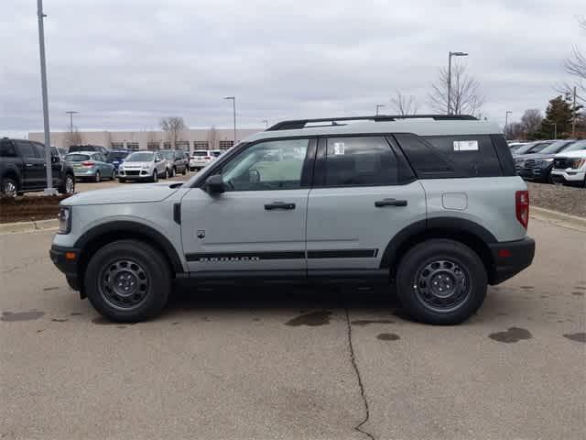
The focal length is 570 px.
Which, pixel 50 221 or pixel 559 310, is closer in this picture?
pixel 559 310

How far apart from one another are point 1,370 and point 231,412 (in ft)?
6.28

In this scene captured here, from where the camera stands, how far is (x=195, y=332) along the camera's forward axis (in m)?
5.07

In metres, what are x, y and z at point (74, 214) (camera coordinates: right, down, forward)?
(-2.05, -0.06, 5.33)

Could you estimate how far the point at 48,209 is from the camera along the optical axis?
12.5 meters

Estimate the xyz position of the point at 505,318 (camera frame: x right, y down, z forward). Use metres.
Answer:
(2.02, 0.94, 5.41)

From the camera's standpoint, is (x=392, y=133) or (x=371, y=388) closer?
(x=371, y=388)

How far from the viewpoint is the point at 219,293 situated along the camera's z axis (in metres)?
6.46

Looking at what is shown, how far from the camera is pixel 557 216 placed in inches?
471

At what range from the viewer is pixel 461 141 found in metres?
5.23

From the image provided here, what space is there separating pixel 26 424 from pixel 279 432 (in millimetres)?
1517

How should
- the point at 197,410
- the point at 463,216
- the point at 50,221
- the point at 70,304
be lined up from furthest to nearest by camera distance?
the point at 50,221
the point at 70,304
the point at 463,216
the point at 197,410

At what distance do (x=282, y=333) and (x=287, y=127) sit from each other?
2.00 m

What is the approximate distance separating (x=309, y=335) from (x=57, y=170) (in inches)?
573

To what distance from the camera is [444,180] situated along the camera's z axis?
5188 millimetres

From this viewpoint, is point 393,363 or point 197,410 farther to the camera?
point 393,363

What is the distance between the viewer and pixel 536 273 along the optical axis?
7.23m

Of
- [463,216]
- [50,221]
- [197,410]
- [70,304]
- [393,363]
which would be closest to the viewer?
[197,410]

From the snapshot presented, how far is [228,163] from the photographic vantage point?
5.36 meters

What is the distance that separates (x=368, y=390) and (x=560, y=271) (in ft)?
15.2

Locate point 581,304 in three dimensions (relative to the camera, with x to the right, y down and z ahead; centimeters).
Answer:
(295, 87, 581)

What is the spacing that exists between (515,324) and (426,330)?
0.88 metres

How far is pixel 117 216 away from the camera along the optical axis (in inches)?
206
